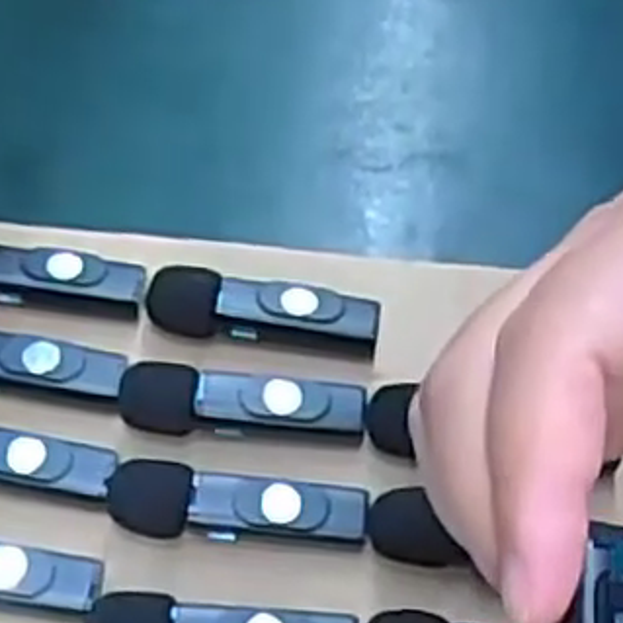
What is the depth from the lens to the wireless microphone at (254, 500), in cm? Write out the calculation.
Edges: (106, 491), (364, 524)
Real size across the line of sight ~ 6.6 cm
Size in pixels = sqrt((364 - 106)**2 + (524 - 491)**2) = 260 px
Focal length ~ 1280 px
Depth = focal length * real size / size in pixels = 1280 * 6.6 / 260 = 32.5 cm
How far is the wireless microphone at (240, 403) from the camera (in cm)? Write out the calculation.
Edges: (117, 396), (364, 421)
Real size across the line of sight ~ 6.6 cm
Size in pixels = sqrt((364 - 117)**2 + (421 - 396)**2) = 248 px
Depth = focal length * real size / size in pixels = 1280 * 6.6 / 248 = 34.1 cm
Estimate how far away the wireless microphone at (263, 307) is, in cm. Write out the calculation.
Edges: (146, 294), (378, 332)
Real size across the line of sight ~ 6.6 cm
Size in pixels = sqrt((378 - 146)**2 + (332 - 294)**2) = 235 px
Depth = focal length * real size / size in pixels = 1280 * 6.6 / 235 = 35.9 cm
